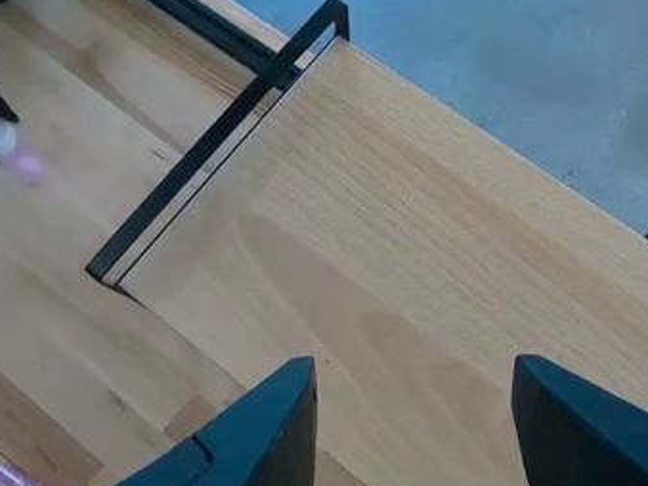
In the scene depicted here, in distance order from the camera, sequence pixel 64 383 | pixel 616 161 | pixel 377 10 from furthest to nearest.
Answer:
pixel 377 10, pixel 616 161, pixel 64 383

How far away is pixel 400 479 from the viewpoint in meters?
0.305

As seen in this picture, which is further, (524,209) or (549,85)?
(549,85)

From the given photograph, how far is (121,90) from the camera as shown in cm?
56.6

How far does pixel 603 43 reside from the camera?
1484 millimetres

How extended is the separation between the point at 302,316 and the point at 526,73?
1316 millimetres

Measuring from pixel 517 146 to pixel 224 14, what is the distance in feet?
3.262

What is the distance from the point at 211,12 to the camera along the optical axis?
1.851 ft

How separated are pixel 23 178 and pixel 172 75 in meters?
0.155

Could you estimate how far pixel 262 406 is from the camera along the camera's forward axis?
0.272 ft

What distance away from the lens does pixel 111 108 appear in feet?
1.842

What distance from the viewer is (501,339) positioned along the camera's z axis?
323 mm

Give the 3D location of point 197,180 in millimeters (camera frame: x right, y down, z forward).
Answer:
(-72, -35, 368)

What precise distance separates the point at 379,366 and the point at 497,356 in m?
0.063

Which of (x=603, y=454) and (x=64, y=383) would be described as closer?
(x=603, y=454)

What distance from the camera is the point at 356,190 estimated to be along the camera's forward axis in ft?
1.166

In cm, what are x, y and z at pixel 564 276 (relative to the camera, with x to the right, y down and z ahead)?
(13.2, 1.8, 33.0)

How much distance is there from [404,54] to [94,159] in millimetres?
1110

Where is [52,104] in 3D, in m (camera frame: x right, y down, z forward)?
(-0.237, -0.121, 0.568)

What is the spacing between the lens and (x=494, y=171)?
351mm

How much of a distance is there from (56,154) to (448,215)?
14.49 inches

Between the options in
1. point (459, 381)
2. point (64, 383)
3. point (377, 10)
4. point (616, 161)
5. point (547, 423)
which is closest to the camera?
point (547, 423)

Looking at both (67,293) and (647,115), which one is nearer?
(67,293)
